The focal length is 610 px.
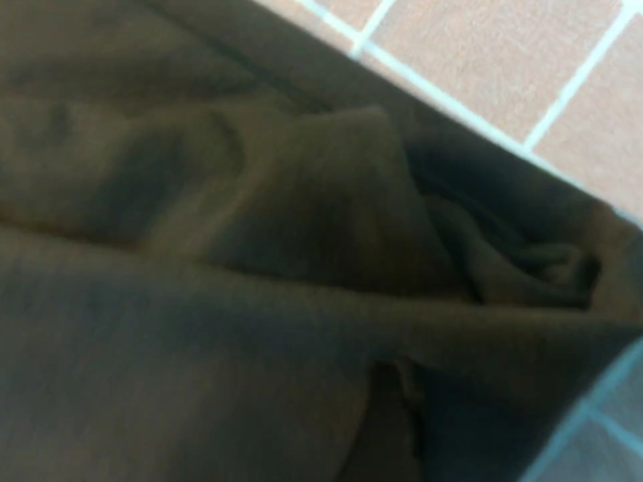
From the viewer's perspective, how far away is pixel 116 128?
0.154 metres

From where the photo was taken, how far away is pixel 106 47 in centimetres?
16.1

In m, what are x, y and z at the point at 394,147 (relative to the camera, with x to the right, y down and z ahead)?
(0.016, -0.021, 0.136)

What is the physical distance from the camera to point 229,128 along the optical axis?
0.151 m

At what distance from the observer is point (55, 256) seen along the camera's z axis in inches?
5.81

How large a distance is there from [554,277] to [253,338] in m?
0.068

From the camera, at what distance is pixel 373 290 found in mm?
140

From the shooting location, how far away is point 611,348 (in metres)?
0.127

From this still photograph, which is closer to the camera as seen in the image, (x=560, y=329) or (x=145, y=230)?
(x=560, y=329)

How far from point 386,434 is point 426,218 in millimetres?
61

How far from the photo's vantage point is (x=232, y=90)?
0.510 ft

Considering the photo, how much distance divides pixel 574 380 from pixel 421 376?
0.107ft

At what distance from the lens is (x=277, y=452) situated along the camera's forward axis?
13.8cm

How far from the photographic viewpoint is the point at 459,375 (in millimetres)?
129

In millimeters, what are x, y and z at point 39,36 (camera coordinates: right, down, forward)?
(-76, -55, 167)

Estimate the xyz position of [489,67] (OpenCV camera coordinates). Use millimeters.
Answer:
(41, -42, 148)

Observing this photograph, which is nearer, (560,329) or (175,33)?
(560,329)

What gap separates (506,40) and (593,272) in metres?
0.059

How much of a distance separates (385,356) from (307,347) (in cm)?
1.7

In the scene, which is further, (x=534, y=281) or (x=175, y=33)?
(x=175, y=33)

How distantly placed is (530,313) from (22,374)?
122 mm
